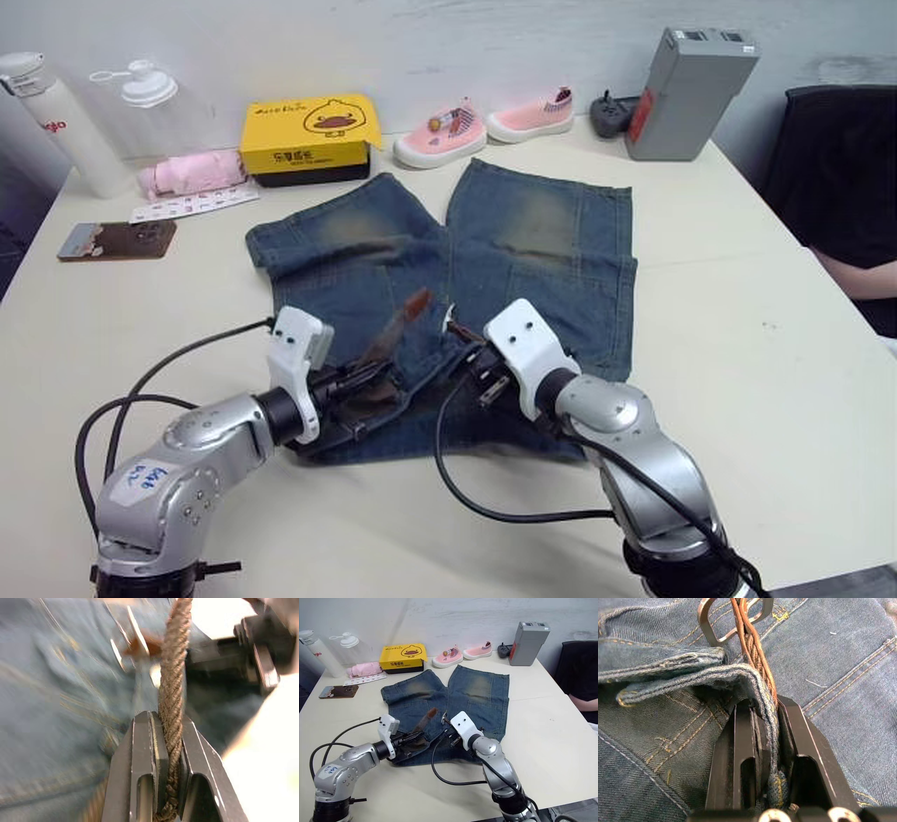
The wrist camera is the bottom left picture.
- From the camera, how far is the point at (185, 613) in centimetres?
- 7.3 cm.
- Could you estimate how far the braided strap at (173, 667) is from the camera in centimetres?
- 7.1 cm.
- Now find how far the braided strap at (173, 667) is from the point at (103, 657). Give it in centimetres.
- 19.1 cm.
- What's the depth to the point at (221, 790) in centimetres?
- 5.5 cm.
- When you look at this photo, can you tell me which of the two, the point at (103, 657) or the point at (164, 810), is positioned farther away from the camera that took it?
- The point at (103, 657).
- Say how far the point at (157, 714) is from the point at (164, 810). Give it in centimetres.
- 3.8 cm.
- How far back from the lens is the point at (157, 714) in centimetres?
- 8.3 cm.
- Compute the depth of the point at (149, 719) in camera coordinates. Give it in centimetres.
- 7.8 cm.
